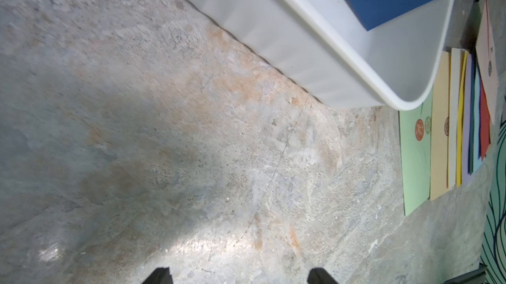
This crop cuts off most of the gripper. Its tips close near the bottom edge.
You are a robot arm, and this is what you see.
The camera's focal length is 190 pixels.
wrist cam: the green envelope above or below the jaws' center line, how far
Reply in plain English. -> That's 20mm up, gripper frame.
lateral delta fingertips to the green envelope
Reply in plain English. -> I'd say 253mm right.
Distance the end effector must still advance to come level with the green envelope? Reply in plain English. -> 211mm forward.
